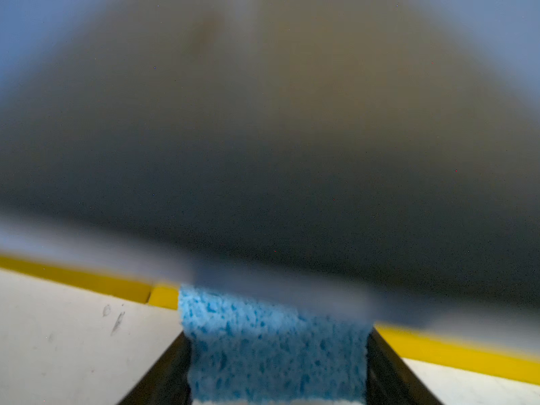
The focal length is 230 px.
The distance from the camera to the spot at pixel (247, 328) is 8.0 cm.
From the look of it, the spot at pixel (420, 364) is 12.5 cm from the camera.
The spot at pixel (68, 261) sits 15.1 cm from the camera.
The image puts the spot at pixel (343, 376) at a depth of 7.5 cm.
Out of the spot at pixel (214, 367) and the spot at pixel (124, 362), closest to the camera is the spot at pixel (214, 367).
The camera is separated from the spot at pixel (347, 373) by 7.6 cm.
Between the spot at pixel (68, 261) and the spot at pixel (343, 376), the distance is 17.2 cm.
